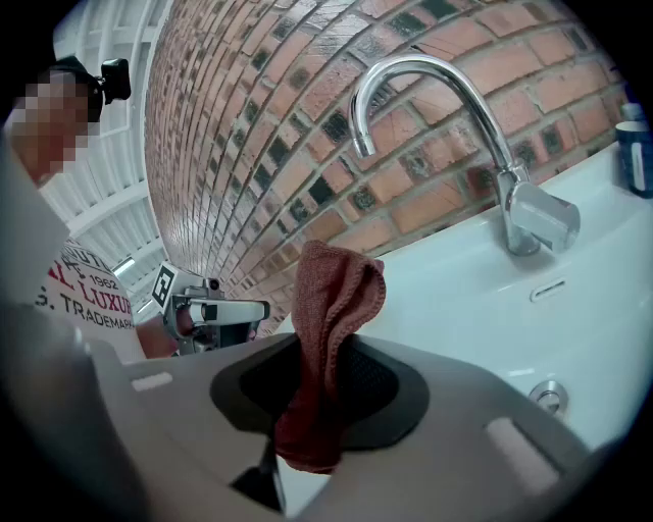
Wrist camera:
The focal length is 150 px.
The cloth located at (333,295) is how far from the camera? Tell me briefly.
The cloth located at (333,295) sits 93 mm from the camera.
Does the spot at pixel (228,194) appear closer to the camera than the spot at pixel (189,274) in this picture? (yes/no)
no
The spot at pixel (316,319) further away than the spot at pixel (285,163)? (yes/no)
no
